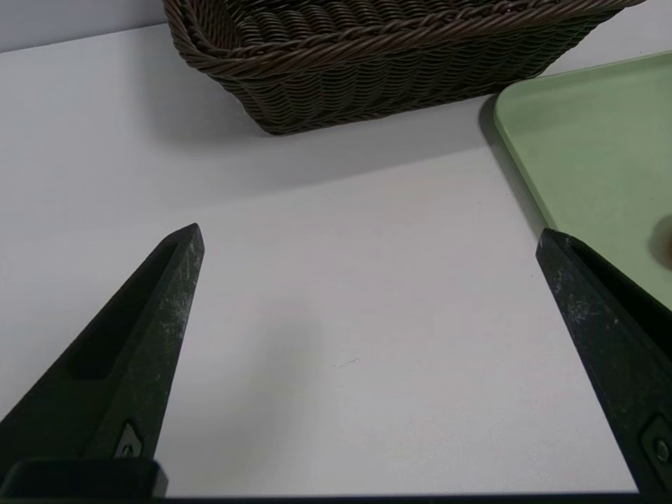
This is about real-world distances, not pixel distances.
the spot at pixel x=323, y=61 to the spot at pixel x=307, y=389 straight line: 18.2 cm
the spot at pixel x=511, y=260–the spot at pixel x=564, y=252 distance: 18.9 cm
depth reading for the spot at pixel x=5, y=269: 29.8 cm
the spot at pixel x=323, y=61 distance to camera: 24.6 cm
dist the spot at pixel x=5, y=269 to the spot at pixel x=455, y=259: 29.7 cm
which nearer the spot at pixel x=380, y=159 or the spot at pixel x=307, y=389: the spot at pixel x=307, y=389
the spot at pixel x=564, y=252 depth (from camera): 10.8 cm
